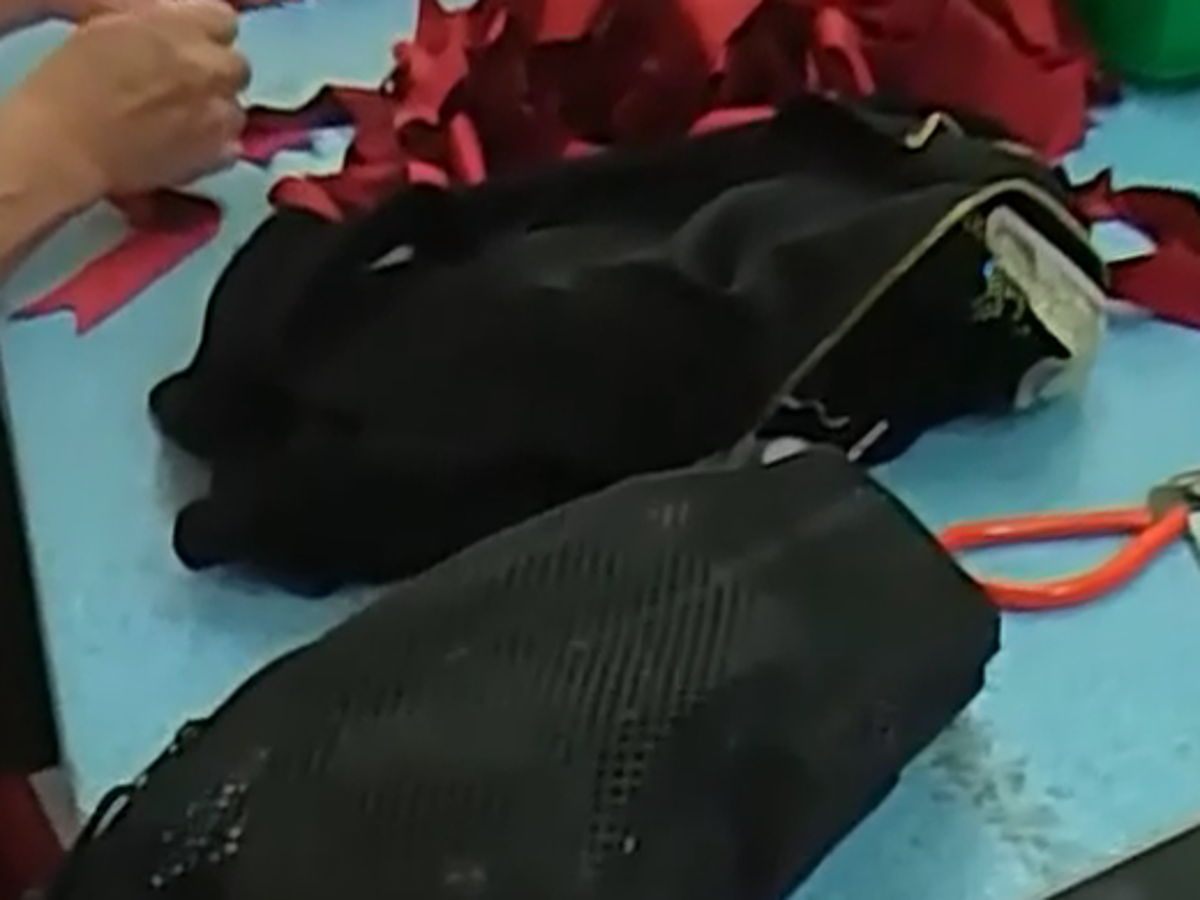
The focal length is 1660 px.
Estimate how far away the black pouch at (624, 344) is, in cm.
61.6
